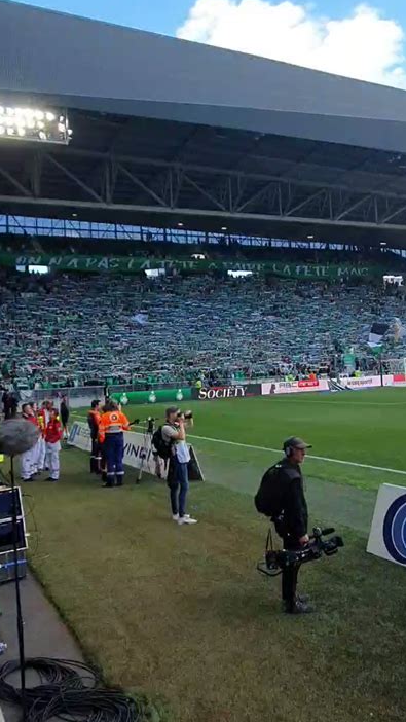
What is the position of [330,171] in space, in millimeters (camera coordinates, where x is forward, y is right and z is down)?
(39366, 8516, -12681)

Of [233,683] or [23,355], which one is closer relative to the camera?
[233,683]

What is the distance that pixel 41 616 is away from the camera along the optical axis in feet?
19.4

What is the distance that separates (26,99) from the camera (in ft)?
84.4

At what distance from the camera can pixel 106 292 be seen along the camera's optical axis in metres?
49.7

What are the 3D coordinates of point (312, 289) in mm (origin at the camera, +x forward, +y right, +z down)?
(57799, 10716, -6983)

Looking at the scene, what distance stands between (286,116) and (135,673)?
2935 centimetres

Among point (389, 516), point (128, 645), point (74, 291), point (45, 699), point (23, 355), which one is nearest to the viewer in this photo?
point (45, 699)

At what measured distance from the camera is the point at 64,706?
4257mm

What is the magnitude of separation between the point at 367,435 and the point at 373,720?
14.6 metres

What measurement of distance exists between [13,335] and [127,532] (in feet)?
115

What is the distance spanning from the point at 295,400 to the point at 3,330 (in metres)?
21.6

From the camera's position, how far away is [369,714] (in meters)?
3.99

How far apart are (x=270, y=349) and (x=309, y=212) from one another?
1332cm

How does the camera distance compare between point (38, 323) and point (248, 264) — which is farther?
point (248, 264)

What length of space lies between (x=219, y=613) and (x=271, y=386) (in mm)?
33517

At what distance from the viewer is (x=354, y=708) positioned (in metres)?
4.06

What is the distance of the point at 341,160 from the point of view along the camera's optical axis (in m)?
37.5

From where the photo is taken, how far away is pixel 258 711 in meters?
4.06

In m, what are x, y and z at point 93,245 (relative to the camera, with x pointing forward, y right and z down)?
(51.20, -9.57, -10.08)

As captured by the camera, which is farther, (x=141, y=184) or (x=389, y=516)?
(x=141, y=184)

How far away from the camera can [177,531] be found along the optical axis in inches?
342

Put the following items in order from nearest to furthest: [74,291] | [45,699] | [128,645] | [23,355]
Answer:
[45,699] < [128,645] < [23,355] < [74,291]
